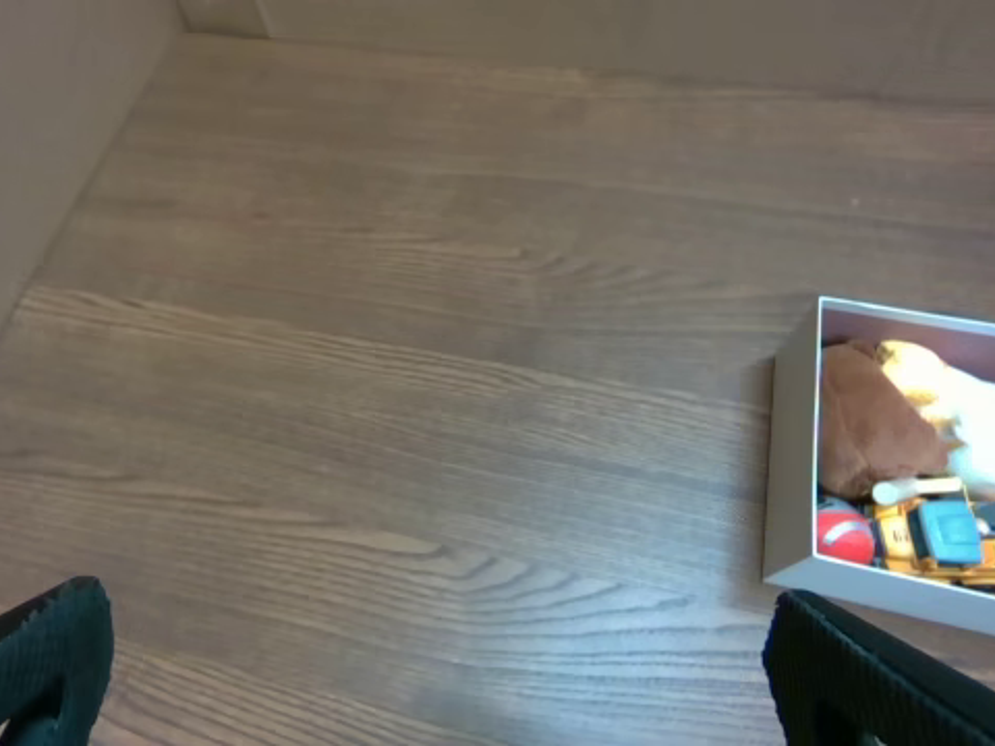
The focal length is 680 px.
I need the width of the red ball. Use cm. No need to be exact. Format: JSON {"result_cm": 4}
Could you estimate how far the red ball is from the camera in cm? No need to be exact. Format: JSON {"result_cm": 44}
